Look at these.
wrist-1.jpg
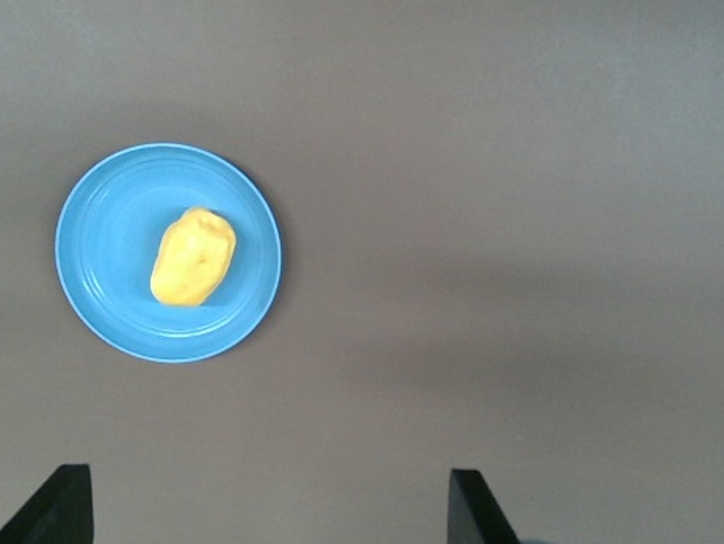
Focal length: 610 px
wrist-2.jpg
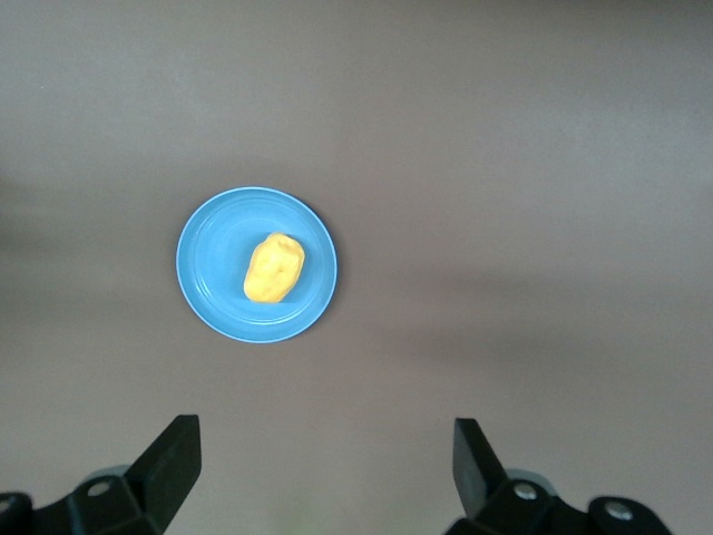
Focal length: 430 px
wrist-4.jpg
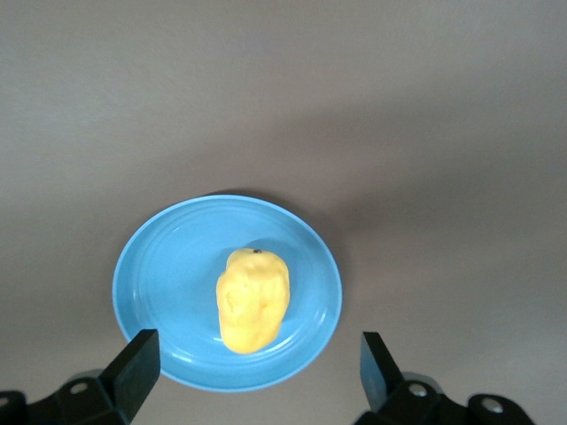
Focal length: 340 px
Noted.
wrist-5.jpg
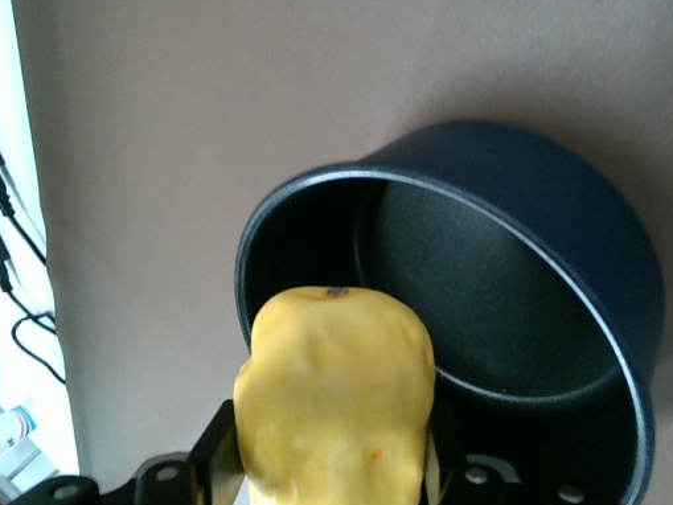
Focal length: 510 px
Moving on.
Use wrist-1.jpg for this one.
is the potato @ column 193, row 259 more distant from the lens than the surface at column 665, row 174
Nope
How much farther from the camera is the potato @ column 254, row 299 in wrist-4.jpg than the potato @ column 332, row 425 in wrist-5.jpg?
13.5 cm
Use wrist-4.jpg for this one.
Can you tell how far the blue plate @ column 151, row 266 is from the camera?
30.1 cm
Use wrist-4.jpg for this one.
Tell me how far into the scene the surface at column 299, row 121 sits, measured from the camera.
27.7 cm
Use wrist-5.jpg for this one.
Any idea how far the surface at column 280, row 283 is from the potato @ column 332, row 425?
12.9 cm
